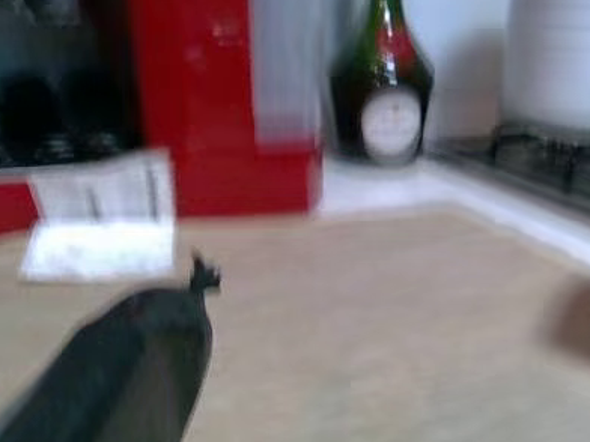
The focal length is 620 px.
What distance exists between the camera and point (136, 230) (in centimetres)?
37.5

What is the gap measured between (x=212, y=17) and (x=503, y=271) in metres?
0.221

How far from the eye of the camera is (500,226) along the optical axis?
1.328ft

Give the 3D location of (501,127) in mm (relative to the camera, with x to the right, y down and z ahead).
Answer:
(201, -91, 581)

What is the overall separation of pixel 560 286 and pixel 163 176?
0.234 metres

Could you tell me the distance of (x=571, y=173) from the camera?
1.548ft

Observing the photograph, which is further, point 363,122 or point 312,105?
point 363,122

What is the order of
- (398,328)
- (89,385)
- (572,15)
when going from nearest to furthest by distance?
(89,385)
(398,328)
(572,15)

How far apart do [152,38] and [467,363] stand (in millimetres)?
254

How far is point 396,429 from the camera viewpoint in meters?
0.196

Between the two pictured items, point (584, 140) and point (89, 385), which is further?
point (584, 140)

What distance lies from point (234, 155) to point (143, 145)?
5.4cm

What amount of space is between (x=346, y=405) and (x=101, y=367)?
0.154 m

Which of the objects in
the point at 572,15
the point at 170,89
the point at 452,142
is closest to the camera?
the point at 170,89

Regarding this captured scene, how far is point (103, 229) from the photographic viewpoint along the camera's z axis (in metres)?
0.371

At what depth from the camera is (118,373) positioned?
0.069 meters

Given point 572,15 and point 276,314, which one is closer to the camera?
point 276,314

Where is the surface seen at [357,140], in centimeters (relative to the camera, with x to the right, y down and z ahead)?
(5.7, -7.2, 55.3)

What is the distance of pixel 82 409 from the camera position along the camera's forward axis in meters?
0.063

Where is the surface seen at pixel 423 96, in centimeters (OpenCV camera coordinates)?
(11.6, -11.2, 54.9)

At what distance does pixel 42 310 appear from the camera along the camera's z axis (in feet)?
0.968

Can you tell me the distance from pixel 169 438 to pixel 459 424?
0.452ft

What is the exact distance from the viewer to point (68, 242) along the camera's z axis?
0.355 m
